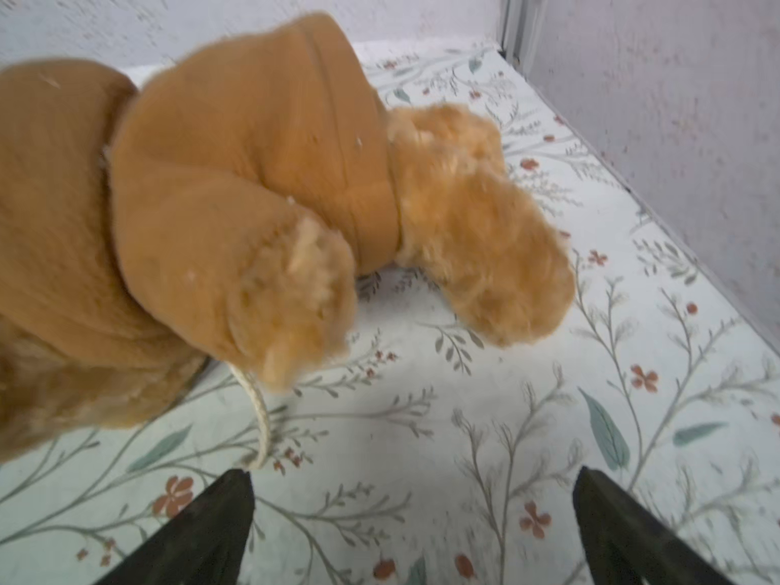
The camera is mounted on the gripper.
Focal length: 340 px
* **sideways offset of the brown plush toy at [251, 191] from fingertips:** Left by 1.9 in.
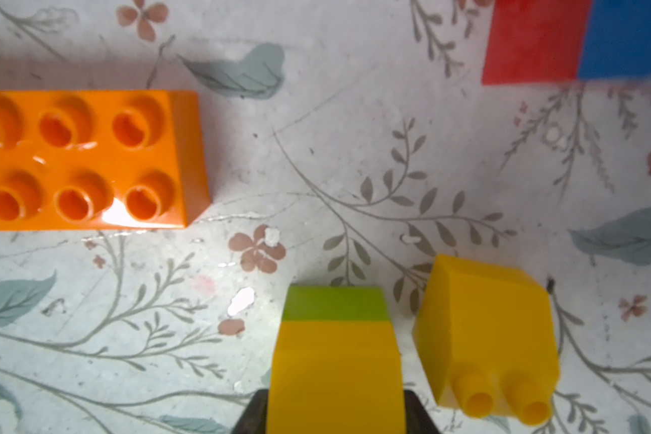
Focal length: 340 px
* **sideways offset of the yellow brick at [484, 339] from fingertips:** Right by 1.6 in.
